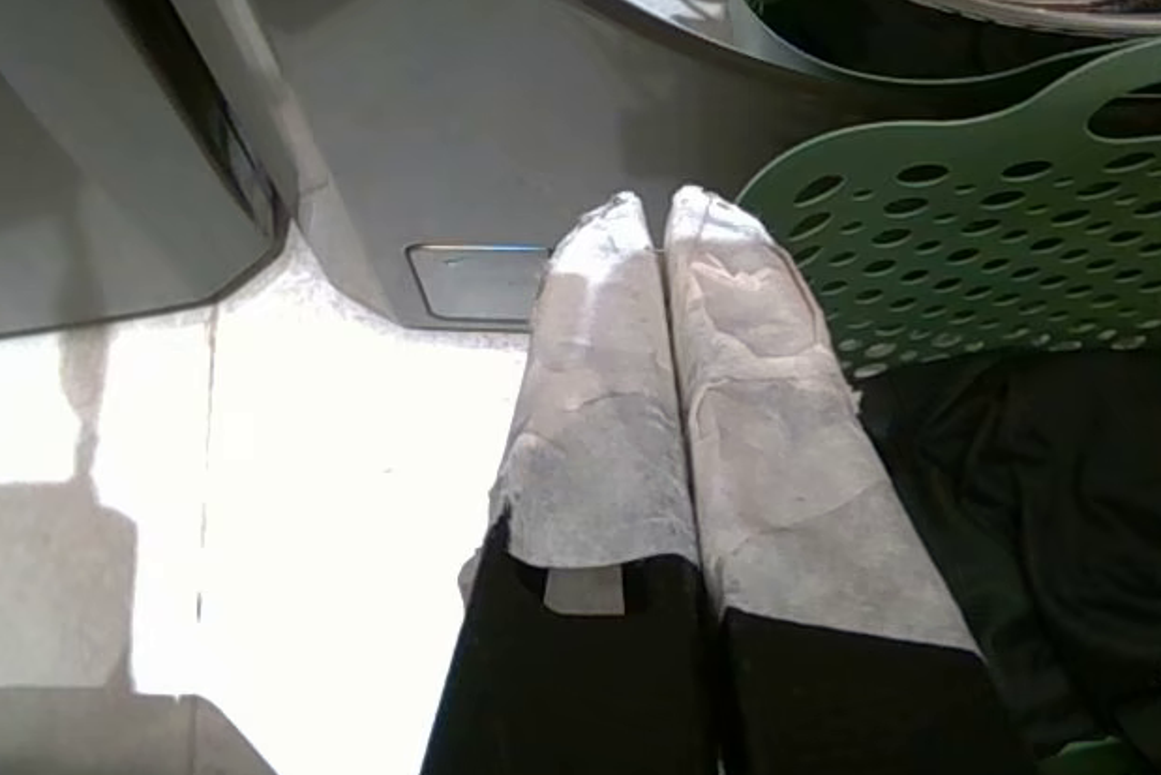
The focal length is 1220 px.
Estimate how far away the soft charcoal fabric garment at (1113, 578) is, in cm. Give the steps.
Real span ≈ 18.8 cm
Edges: (1106, 354), (1119, 735)
Span in the image = √((1119 − 1106)² + (735 − 354)²) = 381 px
Distance from the camera = focal length × real span / span in the image = 1220 × 18.8 / 381 = 60.2 cm
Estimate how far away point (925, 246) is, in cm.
50.8
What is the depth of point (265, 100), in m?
0.468
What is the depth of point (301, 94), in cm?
44.3
